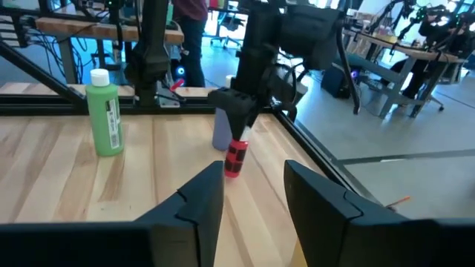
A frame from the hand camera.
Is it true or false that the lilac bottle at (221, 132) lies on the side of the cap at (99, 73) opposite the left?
True.
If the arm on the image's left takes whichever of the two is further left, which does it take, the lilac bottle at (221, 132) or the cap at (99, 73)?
The cap.
